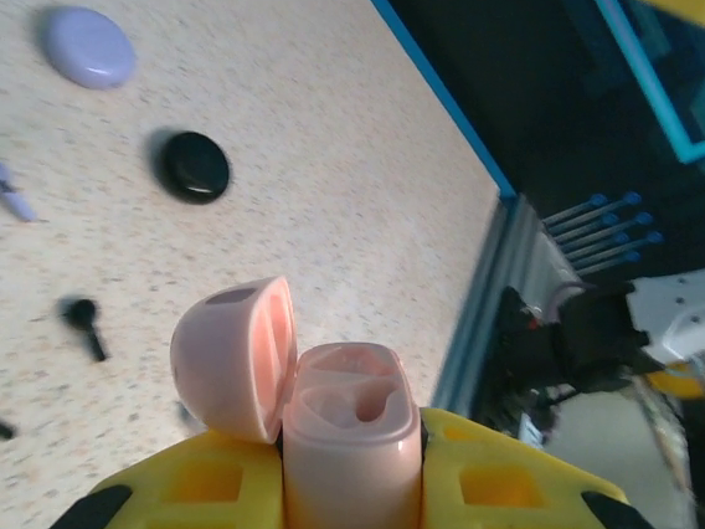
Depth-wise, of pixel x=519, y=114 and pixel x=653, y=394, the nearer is pixel x=519, y=114.
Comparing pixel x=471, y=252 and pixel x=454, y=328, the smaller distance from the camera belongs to pixel x=454, y=328.
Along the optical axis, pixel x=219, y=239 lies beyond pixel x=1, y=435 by 11.7 cm.
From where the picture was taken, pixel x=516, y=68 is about 63.9 cm away.
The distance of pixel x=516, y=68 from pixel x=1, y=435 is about 66.1 cm.
